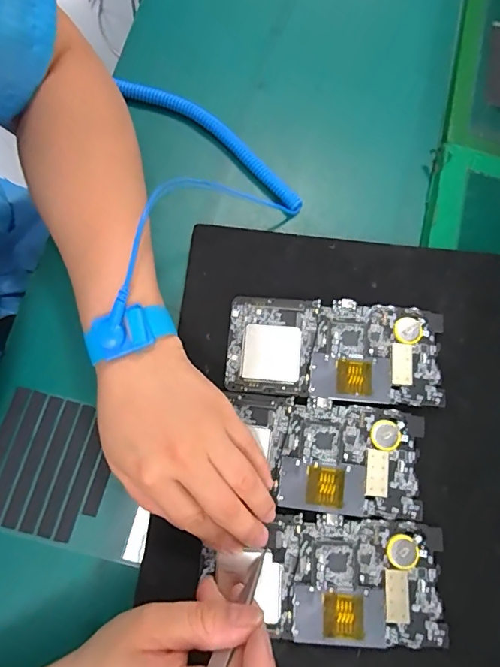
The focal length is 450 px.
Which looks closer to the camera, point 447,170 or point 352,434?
point 352,434

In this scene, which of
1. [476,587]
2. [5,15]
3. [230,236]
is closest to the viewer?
[5,15]

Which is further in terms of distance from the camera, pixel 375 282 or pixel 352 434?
pixel 375 282

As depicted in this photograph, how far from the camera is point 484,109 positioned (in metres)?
0.41

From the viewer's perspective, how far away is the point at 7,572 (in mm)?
289

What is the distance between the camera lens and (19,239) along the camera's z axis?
391 mm

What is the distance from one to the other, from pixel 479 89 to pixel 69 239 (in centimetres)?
38.6

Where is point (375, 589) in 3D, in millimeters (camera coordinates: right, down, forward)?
(80, 163, 285)

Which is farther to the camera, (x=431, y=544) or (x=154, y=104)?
(x=154, y=104)

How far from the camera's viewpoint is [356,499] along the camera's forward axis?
0.30 metres

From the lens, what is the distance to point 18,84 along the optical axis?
27.3 cm

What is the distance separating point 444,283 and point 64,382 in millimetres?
293

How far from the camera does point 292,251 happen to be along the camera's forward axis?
0.35m

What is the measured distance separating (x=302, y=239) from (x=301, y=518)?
0.21m

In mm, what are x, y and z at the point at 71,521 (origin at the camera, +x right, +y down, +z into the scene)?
(-123, 130, 308)

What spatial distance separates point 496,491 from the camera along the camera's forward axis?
11.86 inches

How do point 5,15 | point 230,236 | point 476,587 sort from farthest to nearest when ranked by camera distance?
point 230,236 → point 476,587 → point 5,15

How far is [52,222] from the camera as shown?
30.8 cm

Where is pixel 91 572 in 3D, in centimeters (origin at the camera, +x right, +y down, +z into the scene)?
(-10.5, 15.9, 29.7)

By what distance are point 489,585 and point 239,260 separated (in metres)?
0.28

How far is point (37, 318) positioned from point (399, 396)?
0.27 meters

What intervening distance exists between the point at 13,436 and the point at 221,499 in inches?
6.44

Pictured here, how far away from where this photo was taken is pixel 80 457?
319mm
